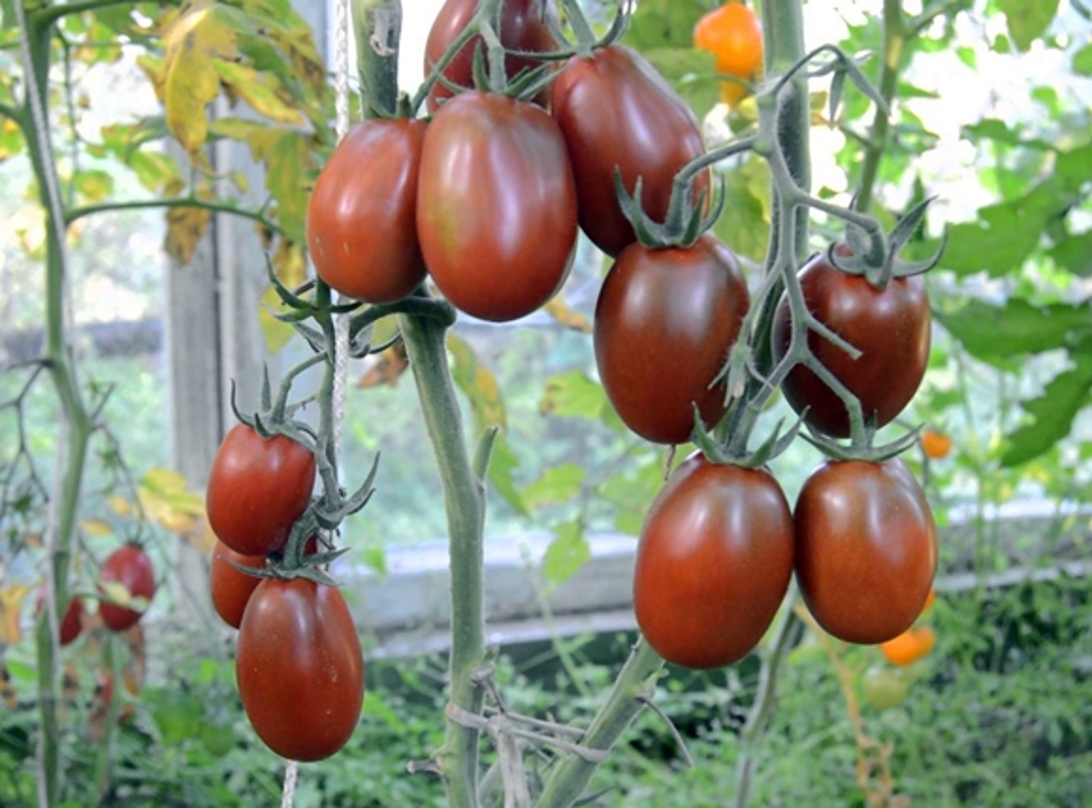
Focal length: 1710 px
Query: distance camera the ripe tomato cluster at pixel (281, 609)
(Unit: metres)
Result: Roughly 0.505m.
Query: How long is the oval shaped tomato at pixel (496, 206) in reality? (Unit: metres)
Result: Roughly 0.058m.
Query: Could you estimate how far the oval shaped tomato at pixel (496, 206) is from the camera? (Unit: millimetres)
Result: Roughly 440mm.
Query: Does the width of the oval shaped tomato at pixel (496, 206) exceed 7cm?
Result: No.
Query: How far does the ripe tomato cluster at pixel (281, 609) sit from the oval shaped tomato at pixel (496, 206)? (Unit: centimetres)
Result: Roughly 14.4cm.
